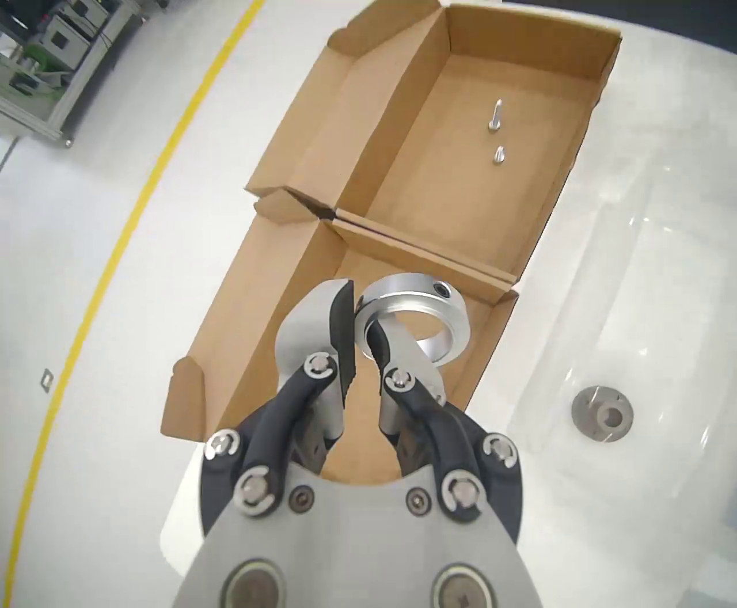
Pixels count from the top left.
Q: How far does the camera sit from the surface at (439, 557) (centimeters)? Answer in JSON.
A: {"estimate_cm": 5.0}
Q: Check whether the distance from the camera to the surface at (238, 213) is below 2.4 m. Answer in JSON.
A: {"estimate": true}
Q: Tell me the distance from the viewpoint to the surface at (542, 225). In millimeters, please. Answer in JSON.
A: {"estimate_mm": 264}
